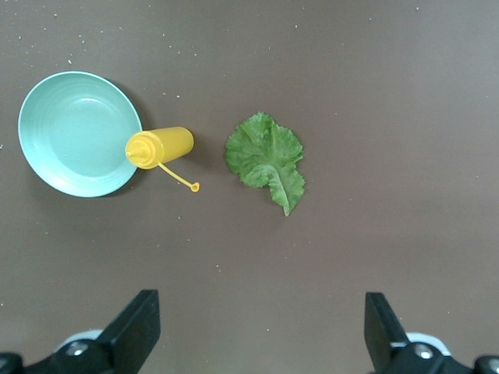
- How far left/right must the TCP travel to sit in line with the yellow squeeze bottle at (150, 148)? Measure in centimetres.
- left by 15.5 cm
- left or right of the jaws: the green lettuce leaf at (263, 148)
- left
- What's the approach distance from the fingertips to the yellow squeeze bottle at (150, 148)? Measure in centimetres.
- about 27.3 cm
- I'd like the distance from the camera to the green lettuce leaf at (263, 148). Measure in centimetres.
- about 56.5 cm
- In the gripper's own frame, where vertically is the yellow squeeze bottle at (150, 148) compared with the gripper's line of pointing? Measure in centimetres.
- up by 5.8 cm
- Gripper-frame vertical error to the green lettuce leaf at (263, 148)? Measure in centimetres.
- up by 5.1 cm
